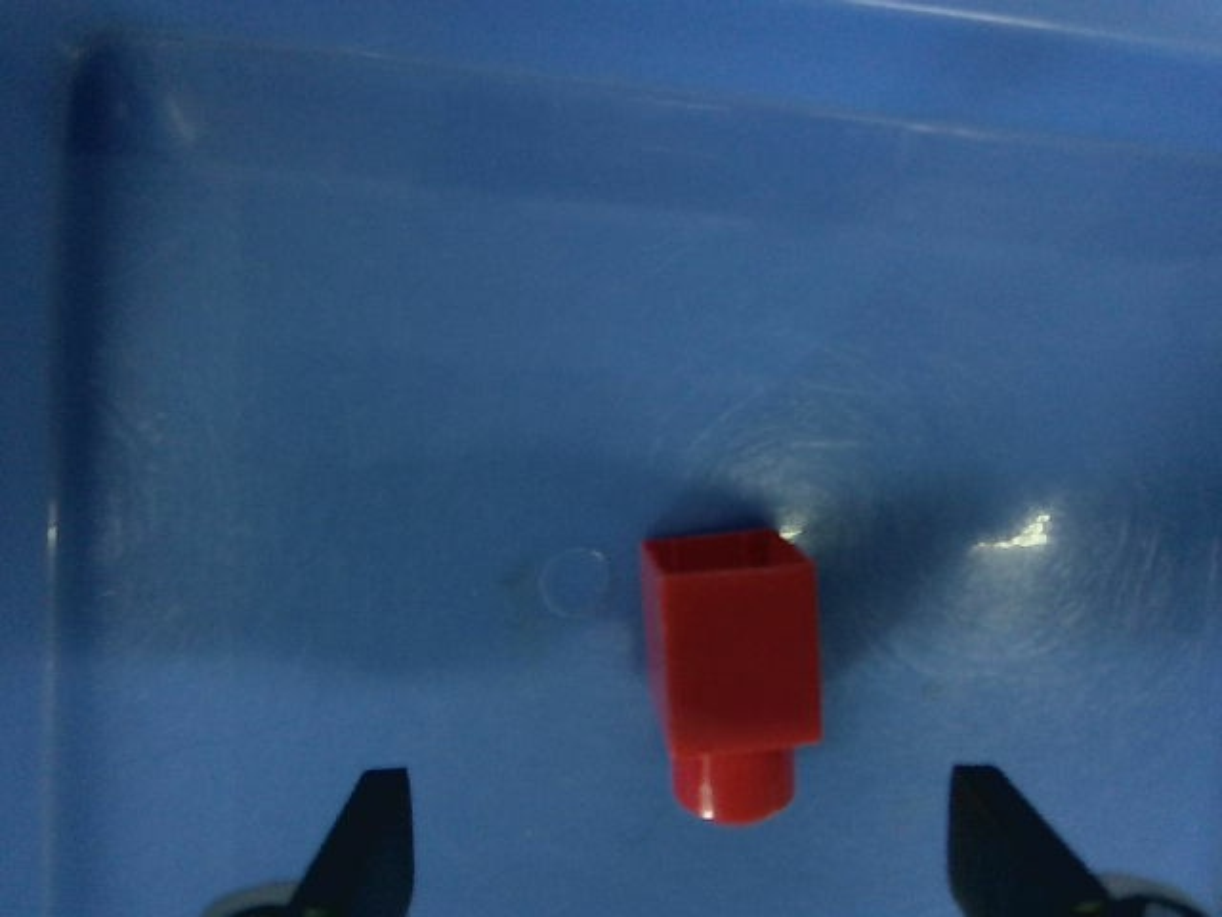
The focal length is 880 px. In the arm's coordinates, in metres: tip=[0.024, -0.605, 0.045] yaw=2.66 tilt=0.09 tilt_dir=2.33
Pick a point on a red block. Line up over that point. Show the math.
Red block: pixel (732, 612)
Spot straight below the gripper: (669, 735)
Error right in the picture: about 0.012 m
Error up in the picture: about 0.025 m
Picture right, in the arm's axes = (cos(yaw), sin(yaw)) = (cos(2.66), sin(2.66)) = (-0.886, 0.463)
Picture up, in the arm's axes = (-sin(yaw), cos(yaw)) = (-0.463, -0.886)
Move = error right * picture right + error up * picture up = 0.012 * (-0.886, 0.463) + 0.025 * (-0.463, -0.886) = (-0.022, -0.017) m
Goal = tip + move = (0.024, -0.605) + (-0.022, -0.017) = (0.002, -0.622) m
Length of the move = sqrt((-0.022)^2 + (-0.017)^2) = 0.028 m
Lined up to begin with (within 0.02 m)? 0.028 >= 0.02, so no
